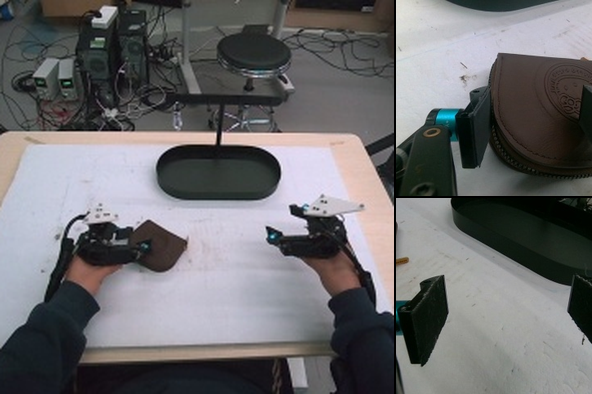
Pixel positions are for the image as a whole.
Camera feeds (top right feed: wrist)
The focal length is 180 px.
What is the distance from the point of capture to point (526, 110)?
91 mm

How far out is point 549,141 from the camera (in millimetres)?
83

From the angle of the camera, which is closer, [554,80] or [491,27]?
[554,80]

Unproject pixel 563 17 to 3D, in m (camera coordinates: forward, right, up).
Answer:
(0.220, 0.091, 0.105)

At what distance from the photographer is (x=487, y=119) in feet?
0.279

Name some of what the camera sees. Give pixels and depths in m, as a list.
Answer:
- brown leather pouch (556,118): 0.090 m

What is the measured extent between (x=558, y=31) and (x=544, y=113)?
148 mm

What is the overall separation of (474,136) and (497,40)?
0.128 m

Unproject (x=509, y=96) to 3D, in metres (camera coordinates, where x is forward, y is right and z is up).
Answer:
(0.095, 0.008, 0.001)

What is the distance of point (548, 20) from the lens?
20.9cm

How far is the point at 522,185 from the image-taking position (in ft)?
0.338

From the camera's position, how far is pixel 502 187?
0.102 meters

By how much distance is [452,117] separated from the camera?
7.7cm

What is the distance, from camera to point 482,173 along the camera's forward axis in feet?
0.347

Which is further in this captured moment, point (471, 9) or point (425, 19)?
point (471, 9)

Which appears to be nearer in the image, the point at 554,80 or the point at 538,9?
the point at 554,80

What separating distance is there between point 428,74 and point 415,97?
0.023 m

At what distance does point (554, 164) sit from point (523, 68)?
2.31 inches
